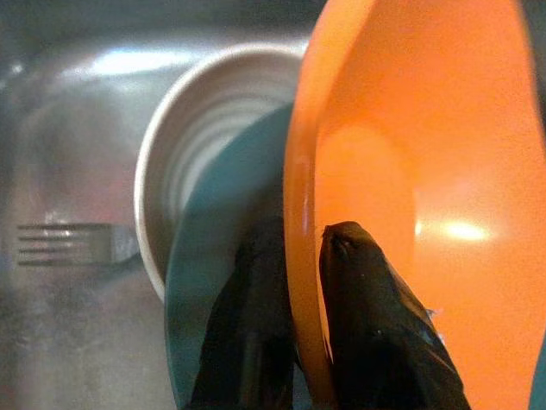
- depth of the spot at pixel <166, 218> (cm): 15
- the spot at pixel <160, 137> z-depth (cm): 17
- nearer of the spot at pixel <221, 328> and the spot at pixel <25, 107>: spot at pixel <221, 328>
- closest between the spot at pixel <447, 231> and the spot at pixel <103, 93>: spot at pixel <447, 231>
